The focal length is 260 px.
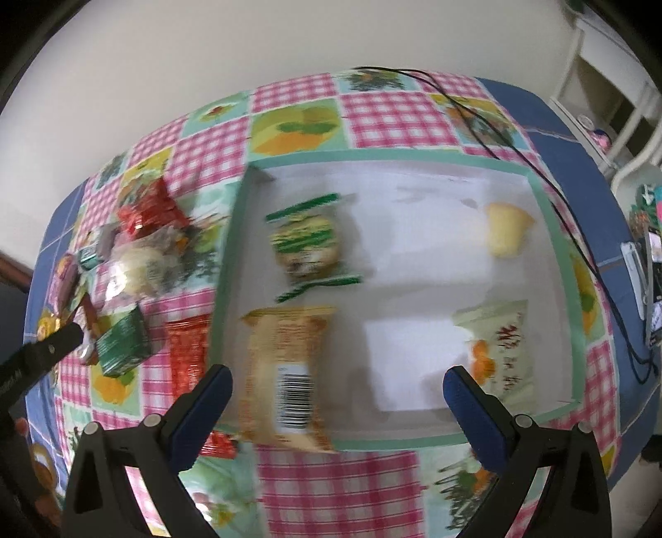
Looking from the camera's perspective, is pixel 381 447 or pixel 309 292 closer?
pixel 381 447

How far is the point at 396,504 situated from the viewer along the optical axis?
0.138m

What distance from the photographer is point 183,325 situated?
0.615ft

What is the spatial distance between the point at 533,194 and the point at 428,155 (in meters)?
0.123

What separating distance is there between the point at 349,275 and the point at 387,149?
0.124 metres

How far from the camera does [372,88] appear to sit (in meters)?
0.271

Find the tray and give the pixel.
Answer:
(555, 231)

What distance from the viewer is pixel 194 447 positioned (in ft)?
0.213

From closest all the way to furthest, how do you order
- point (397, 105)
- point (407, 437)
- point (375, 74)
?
point (407, 437) → point (397, 105) → point (375, 74)

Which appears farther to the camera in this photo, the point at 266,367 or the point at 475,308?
the point at 475,308

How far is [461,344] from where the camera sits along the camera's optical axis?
0.172 meters

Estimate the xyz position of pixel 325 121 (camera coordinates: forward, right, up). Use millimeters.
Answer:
(254, -12, 203)

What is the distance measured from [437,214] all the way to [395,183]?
0.049 meters

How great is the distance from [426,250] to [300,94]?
0.935 ft

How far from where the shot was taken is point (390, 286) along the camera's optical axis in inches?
7.53

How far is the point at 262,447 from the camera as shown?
0.543 ft

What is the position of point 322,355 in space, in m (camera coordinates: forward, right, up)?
(0.181, -0.010, -0.046)

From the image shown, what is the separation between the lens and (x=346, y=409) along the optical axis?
0.168m
